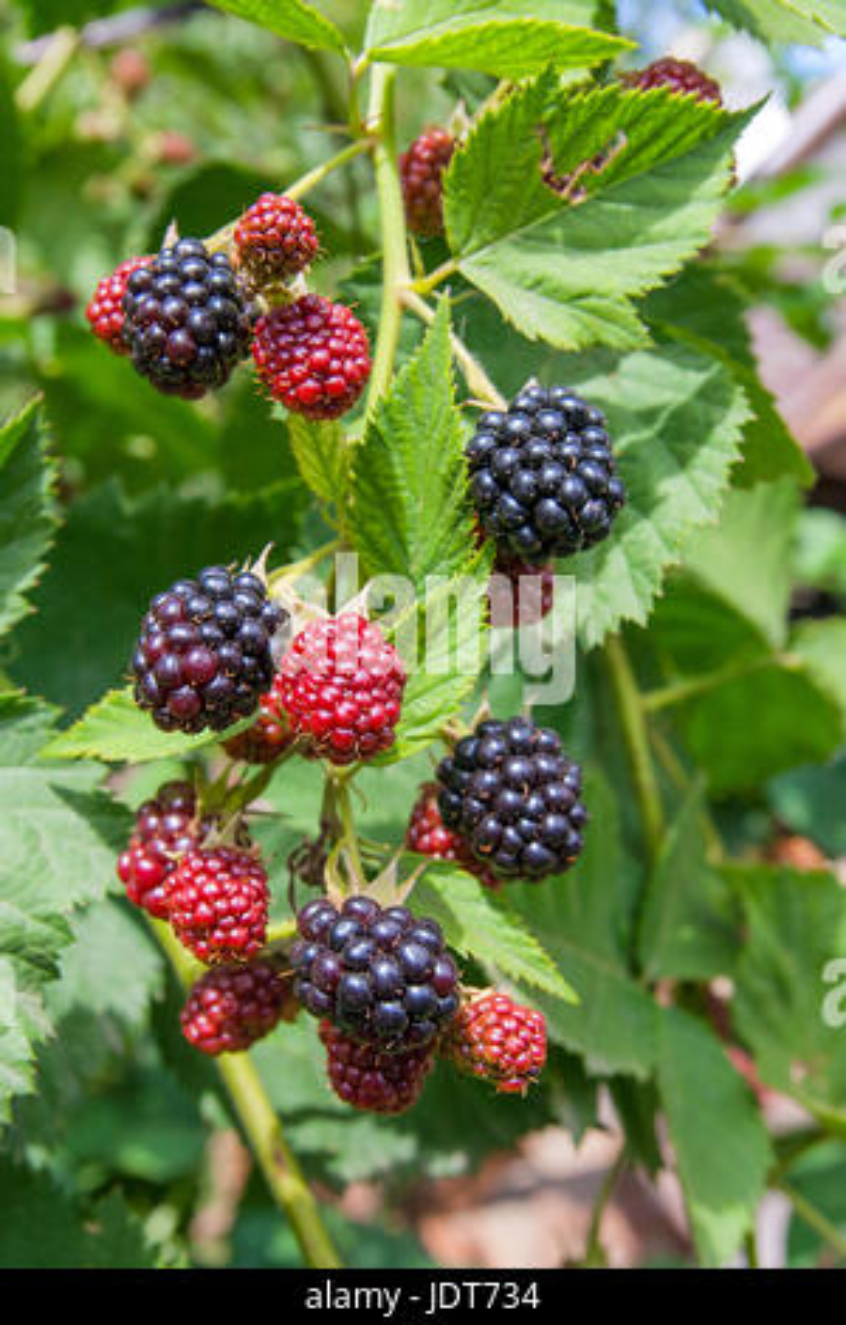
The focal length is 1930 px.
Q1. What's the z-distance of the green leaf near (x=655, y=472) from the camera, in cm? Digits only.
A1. 29.8

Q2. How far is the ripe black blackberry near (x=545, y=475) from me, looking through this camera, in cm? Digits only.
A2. 24.6

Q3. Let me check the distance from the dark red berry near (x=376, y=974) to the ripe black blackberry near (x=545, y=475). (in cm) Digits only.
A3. 6.6

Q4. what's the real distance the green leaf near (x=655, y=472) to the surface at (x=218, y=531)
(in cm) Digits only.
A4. 10.7

